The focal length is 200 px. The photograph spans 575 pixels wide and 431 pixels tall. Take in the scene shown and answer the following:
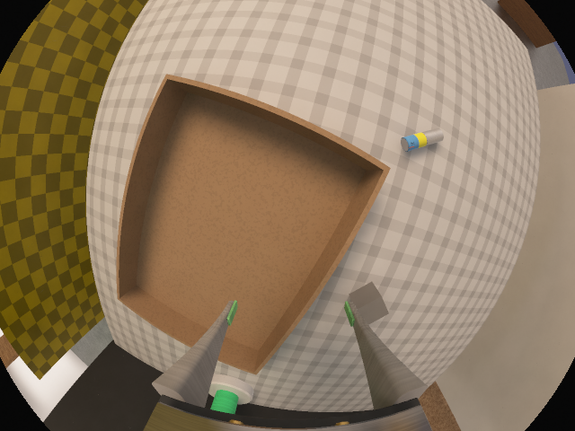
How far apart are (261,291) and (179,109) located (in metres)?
0.211

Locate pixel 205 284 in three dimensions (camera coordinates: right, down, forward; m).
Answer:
(-0.093, 0.078, 0.204)

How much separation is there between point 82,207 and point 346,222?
1.545ft

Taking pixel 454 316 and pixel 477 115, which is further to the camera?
pixel 454 316

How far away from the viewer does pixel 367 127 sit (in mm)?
164

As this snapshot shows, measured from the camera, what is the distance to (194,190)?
18.1cm

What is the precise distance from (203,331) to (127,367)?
0.286 m

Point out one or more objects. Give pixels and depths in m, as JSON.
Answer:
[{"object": "battery", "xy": [421, 139], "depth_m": 0.150}, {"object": "cube", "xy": [369, 303], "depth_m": 0.171}, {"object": "tray", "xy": [235, 217], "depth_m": 0.185}]

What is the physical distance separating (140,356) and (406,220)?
53.3 centimetres

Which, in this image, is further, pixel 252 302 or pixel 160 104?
pixel 252 302

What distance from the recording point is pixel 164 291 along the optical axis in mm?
211

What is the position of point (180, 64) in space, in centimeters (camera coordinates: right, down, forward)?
(-11.9, -16.8, 15.3)

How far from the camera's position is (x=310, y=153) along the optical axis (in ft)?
0.557

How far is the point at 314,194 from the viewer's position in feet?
0.582

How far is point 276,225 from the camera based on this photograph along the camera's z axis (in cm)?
18.5

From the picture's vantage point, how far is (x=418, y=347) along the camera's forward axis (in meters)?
0.225

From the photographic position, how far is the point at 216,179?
178 mm

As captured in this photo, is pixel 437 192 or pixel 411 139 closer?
pixel 411 139
